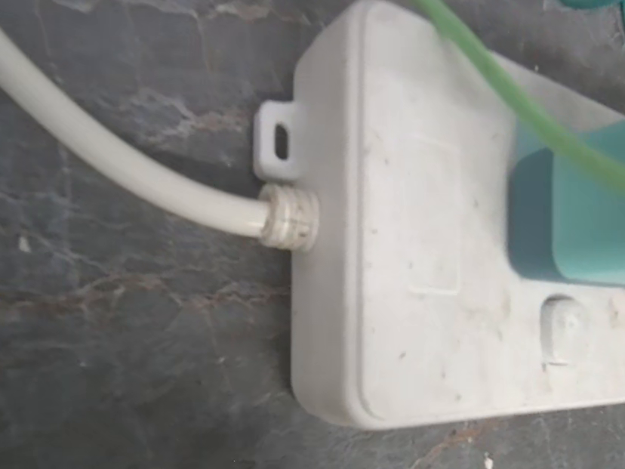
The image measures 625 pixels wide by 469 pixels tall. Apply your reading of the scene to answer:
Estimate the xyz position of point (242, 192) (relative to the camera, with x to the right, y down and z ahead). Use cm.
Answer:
(-1.4, -0.8, 11.9)

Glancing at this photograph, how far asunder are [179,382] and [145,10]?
7.0 centimetres

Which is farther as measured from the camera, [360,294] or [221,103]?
[221,103]

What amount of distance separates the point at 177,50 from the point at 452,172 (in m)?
0.061

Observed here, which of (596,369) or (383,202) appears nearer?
(383,202)

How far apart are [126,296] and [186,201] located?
0.070ft

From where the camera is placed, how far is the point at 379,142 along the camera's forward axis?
10.1cm

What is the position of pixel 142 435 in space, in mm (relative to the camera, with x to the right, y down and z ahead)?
(-33, 37, 101)

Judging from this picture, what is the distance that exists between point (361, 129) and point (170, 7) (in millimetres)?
48

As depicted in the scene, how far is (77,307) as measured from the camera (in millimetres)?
101

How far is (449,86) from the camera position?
0.361 feet

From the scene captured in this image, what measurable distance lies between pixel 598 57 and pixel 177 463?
18.9 cm

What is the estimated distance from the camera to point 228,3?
0.409 ft

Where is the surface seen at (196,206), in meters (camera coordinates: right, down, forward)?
(-0.021, -0.004, 0.101)

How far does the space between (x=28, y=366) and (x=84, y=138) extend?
3.8 cm

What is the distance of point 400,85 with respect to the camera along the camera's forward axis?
0.105 metres

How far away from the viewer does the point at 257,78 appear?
12.5 cm

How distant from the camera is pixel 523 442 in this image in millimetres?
144

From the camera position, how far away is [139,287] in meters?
0.106

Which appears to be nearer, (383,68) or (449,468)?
(383,68)

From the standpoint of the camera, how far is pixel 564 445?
5.98 inches
